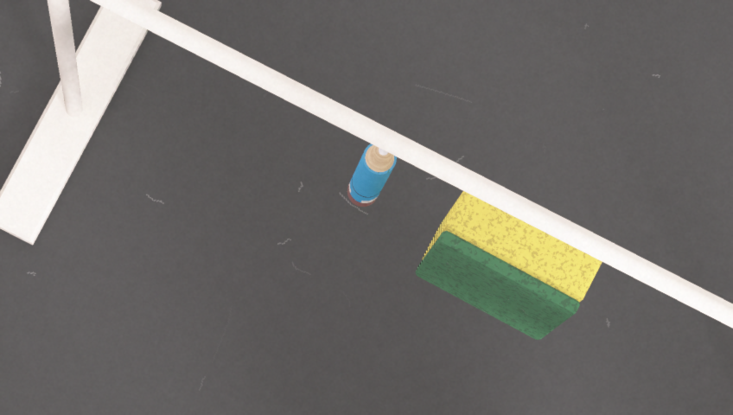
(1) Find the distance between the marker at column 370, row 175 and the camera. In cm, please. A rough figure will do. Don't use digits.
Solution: One hundred twelve centimetres
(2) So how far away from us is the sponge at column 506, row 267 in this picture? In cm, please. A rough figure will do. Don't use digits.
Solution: One hundred eight centimetres
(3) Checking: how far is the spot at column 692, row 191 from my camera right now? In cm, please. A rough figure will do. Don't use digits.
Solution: One hundred forty centimetres
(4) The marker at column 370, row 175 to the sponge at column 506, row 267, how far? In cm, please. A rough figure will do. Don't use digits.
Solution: Eight centimetres
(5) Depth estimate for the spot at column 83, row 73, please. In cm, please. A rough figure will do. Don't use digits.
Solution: One hundred thirty-seven centimetres
